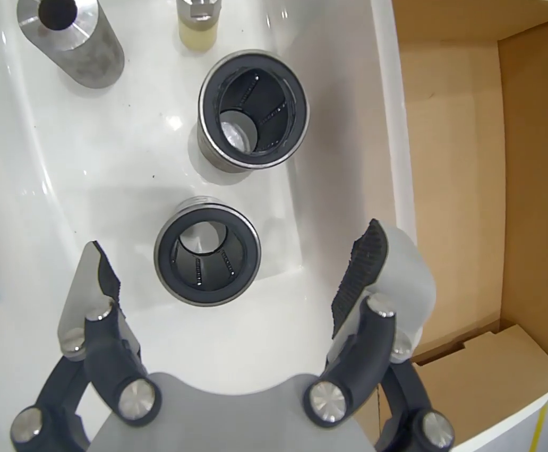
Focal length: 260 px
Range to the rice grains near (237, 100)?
I can't spot any rice grains.
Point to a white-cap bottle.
I'd need a view that shows the white-cap bottle, and this one doesn't.
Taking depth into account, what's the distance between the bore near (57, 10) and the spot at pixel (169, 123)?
7.9 cm
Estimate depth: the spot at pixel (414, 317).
8.6 cm
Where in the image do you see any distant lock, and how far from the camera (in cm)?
I'd need a view that shows the distant lock, and this one doesn't.
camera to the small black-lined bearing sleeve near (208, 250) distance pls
19.1 cm
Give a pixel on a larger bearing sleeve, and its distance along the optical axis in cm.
(253, 110), 16.3 cm
